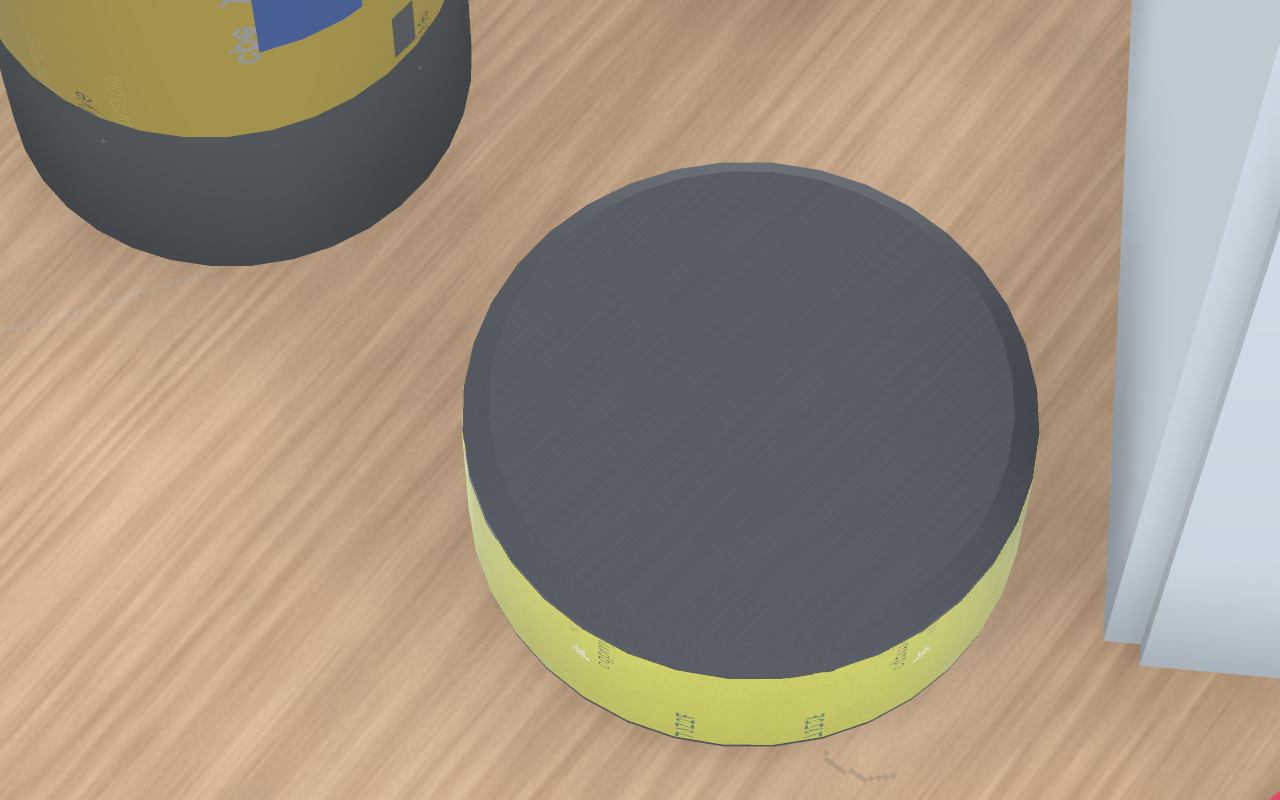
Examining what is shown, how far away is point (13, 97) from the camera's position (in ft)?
1.901

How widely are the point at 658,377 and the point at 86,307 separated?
102 mm

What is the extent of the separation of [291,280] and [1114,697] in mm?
146

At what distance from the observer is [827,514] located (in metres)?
0.530

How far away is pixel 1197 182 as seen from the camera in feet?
1.583

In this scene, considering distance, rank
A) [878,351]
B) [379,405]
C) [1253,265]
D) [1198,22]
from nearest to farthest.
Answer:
1. [1253,265]
2. [1198,22]
3. [878,351]
4. [379,405]

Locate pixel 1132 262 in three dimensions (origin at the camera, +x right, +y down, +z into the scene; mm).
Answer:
(76, -21, 567)

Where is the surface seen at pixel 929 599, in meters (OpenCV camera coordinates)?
(0.041, 0.029, 0.526)

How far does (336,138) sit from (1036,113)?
0.387 ft

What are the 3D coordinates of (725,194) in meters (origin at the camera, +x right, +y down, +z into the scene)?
(0.013, -0.031, 0.554)

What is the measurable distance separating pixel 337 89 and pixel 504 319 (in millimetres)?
43

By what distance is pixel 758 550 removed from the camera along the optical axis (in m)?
0.527

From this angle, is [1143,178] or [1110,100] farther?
[1110,100]

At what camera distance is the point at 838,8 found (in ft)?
2.003

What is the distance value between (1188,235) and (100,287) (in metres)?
0.187

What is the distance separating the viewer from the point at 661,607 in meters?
0.523

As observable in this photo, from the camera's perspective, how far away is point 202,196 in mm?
568

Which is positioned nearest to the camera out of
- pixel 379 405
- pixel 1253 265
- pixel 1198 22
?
pixel 1253 265

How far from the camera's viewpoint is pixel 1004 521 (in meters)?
0.532

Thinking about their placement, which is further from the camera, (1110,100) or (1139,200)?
(1110,100)

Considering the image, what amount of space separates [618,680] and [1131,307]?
0.325 feet

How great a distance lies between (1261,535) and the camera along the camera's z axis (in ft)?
1.683

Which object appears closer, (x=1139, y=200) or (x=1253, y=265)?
(x=1253, y=265)
